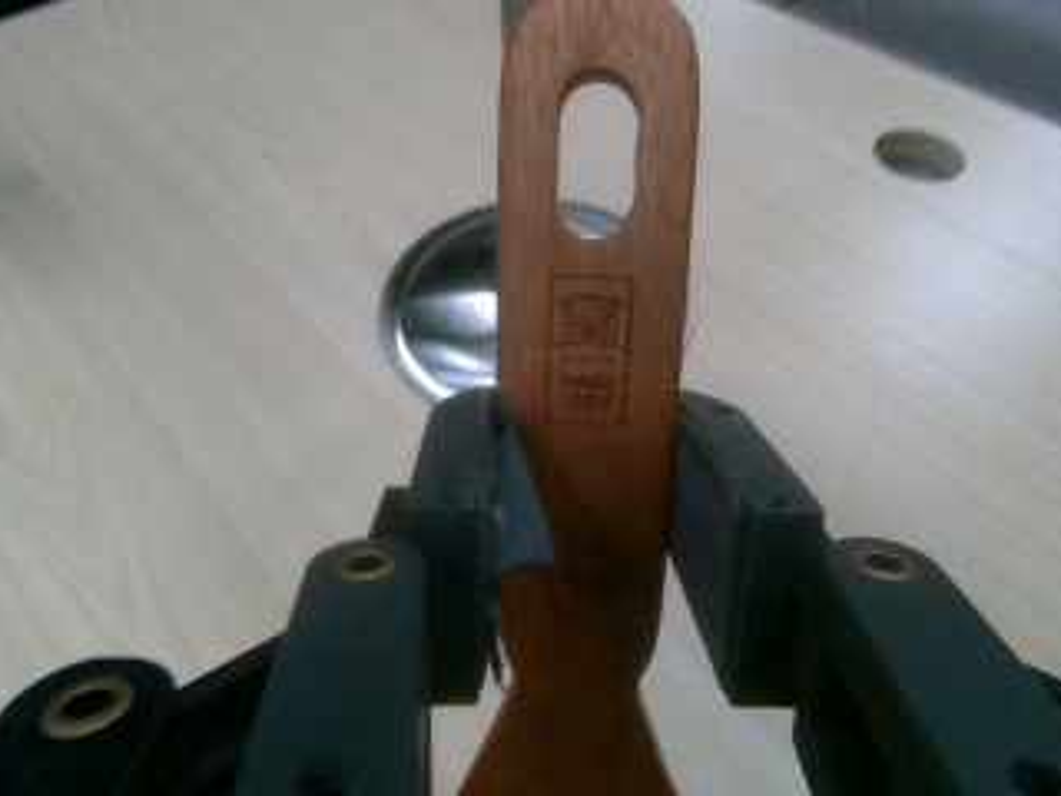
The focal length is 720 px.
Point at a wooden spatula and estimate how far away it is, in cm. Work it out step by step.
Pixel: (588, 290)
Edges: (500, 394), (673, 401)
Span in the image = √((673 − 500)² + (401 − 394)²) = 173 px
Actual span ≈ 2.2 cm
Depth = focal length × actual span / span in the image = 720 × 2.2 / 173 = 9.2 cm
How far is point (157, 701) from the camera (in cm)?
5.7
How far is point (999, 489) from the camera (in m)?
0.283
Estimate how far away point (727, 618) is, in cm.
7.6
